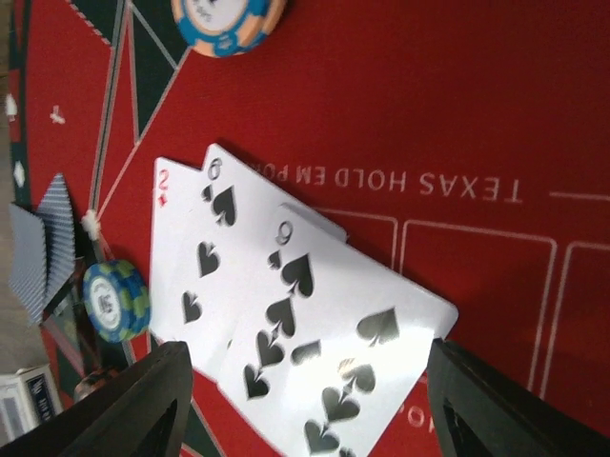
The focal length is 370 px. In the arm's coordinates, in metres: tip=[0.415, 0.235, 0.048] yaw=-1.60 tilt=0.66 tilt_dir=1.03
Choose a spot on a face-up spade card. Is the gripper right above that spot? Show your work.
Face-up spade card: at (335, 332)
Going straight down, the gripper lands at: (349, 333)
Error right in the image ≈ -0.005 m
Error up in the image ≈ -0.001 m
Image right, in the arm's axes = (cos(yaw), sin(yaw)) = (cos(-1.60), sin(-1.60)) = (-0.029, -1.000)
Image up, in the arm's axes = (-sin(yaw), cos(yaw)) = (1.000, -0.029)
Move = error right · image right + error up · image up = -0.005 · (-0.029, -1.000) + (-0.001) · (1.000, -0.029) = (-0.001, 0.005) m
New position = tip + move = (0.415, 0.235) + (-0.001, 0.005) = (0.414, 0.240) m
Length of the move = √((-0.001)² + 0.005²) = 0.005 m
Lined up (within 0.02 m)? 0.005 < 0.02, so yes
